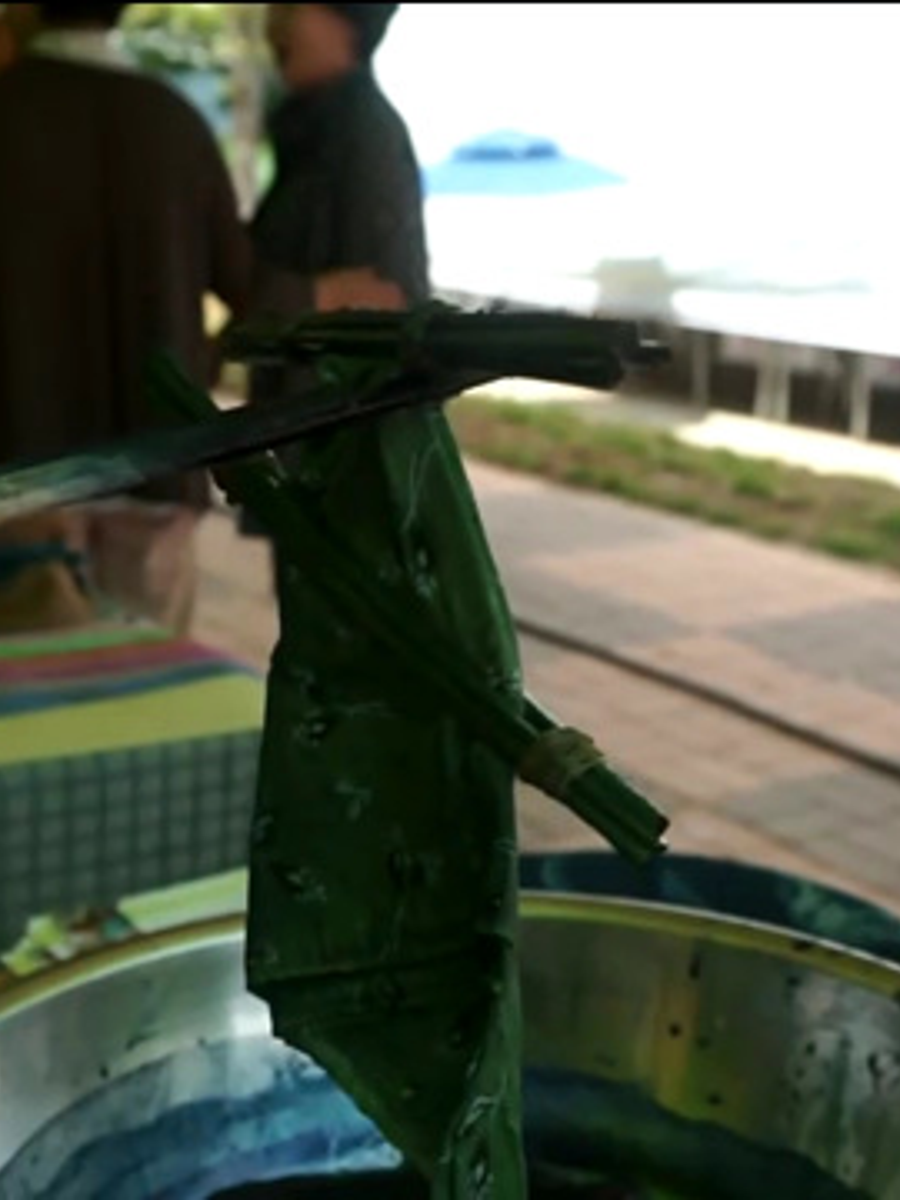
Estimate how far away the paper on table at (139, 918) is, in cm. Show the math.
Edges: (1, 954), (247, 882)
Physical size ≈ 22.2 cm
Apparent size = √((247 − 1)² + (954 − 882)²) = 256 px
Focal length ≈ 1730 px
Depth = focal length × physical size ÷ apparent size = 1730 × 22.2 ÷ 256 = 150.0 cm
